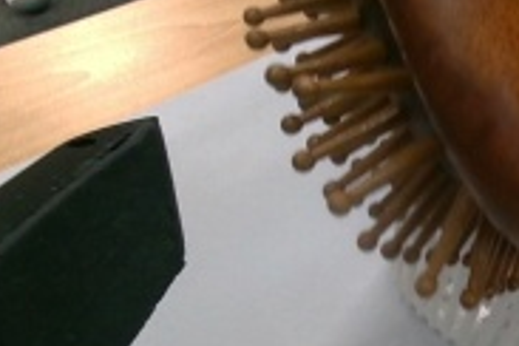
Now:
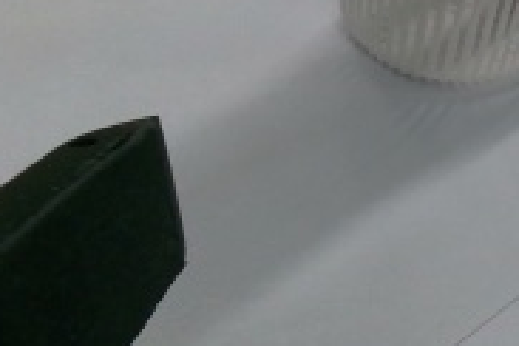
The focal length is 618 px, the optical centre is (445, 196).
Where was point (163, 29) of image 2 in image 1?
[170, 315]
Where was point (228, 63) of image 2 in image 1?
out of view
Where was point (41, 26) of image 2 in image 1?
hidden
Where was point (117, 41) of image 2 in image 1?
hidden
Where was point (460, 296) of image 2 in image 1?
out of view
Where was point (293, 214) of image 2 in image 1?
out of view
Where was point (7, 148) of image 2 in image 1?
out of view
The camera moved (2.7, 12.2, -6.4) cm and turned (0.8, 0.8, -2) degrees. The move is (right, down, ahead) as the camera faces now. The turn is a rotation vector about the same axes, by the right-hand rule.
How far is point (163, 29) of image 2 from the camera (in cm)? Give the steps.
In image 1: (170, 315)
Lens distortion: small
Without the rotation = (170, 315) rotated by (-0.8, -0.8, 2) degrees = (155, 315)
Shift in y = 315 - 29 = 286 px
Pixels from centre = 315 - 196 = 119 px
Depth = (focal length * move down - pixels from centre * move ahead) / shift = (618 * 12.2 - 119 * (-6.4)) / 286 = (7539.6 - (-761.6)) / 286 = 8301.2 / 286 = 29.0 cm
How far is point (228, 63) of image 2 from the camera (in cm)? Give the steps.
In image 1: out of view, so can't triangulate
Estimated depth: about 28.3 cm
